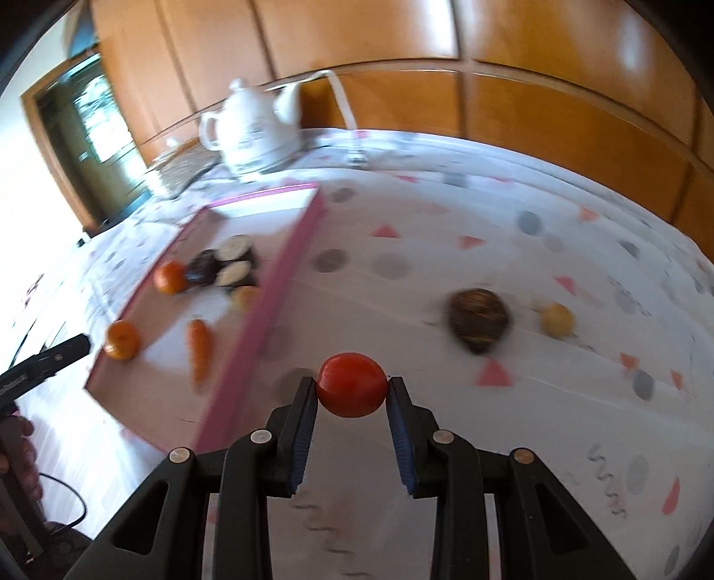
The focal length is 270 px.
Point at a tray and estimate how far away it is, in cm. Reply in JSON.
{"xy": [295, 250], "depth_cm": 24.0}
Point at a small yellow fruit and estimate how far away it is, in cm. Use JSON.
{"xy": [557, 319], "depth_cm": 15.8}
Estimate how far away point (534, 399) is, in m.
0.143
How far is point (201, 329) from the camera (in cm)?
19.6
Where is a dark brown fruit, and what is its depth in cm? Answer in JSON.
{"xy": [479, 319], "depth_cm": 16.2}
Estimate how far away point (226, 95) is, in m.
0.482
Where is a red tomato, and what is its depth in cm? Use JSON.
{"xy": [351, 391], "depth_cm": 10.8}
